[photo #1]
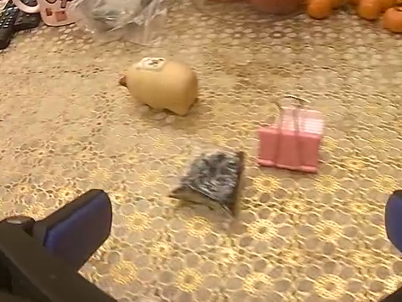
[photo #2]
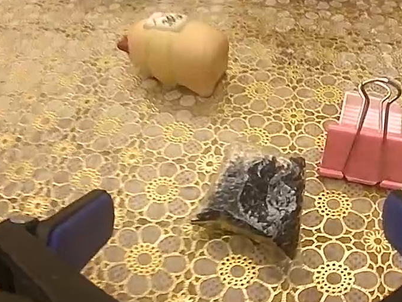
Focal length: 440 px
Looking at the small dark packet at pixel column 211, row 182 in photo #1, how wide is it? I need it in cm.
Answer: 4.5 cm
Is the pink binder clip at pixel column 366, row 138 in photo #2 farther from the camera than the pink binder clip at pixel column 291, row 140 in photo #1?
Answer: no
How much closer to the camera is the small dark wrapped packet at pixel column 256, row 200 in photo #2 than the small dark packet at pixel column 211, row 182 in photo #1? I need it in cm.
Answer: 11.3 cm
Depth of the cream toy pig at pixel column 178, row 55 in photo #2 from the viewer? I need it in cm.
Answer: 28.3 cm
